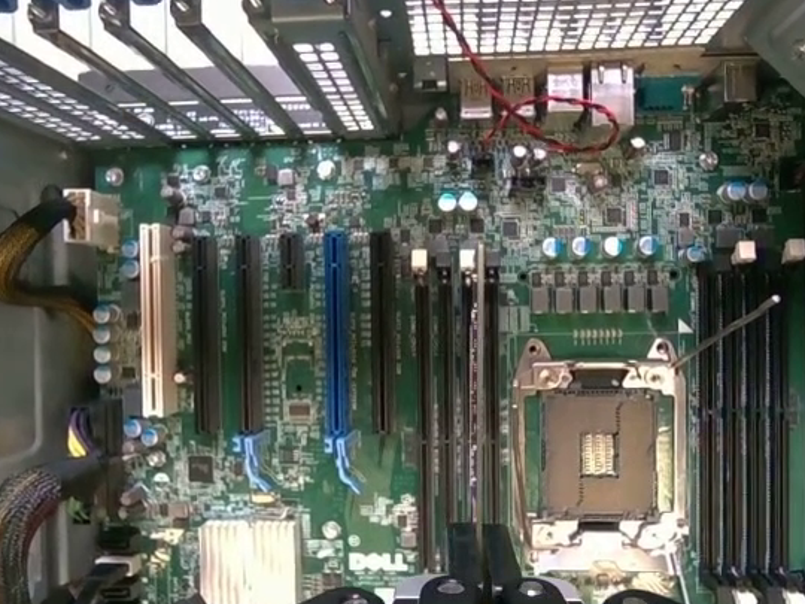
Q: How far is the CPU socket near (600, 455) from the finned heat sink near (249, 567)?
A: 6.5 in
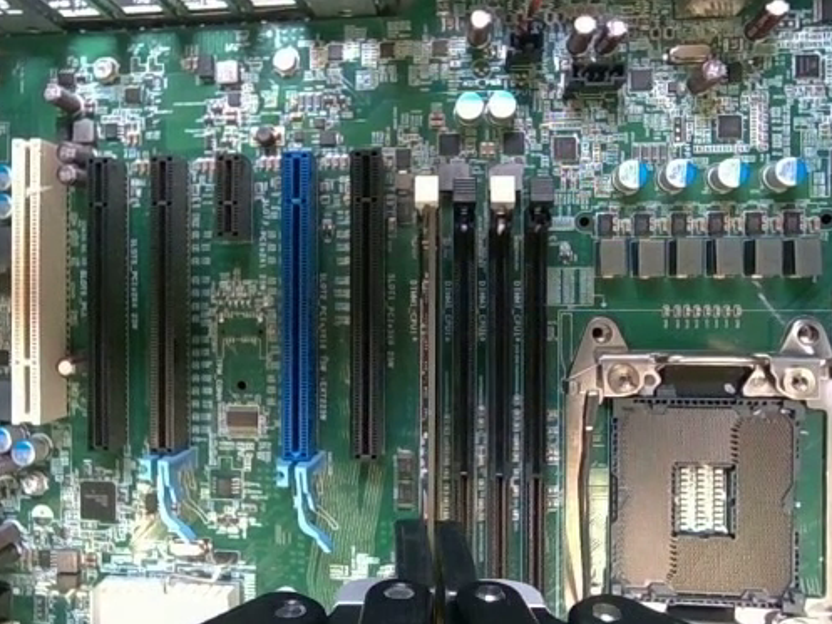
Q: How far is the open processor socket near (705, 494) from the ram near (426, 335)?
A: 3.6 in
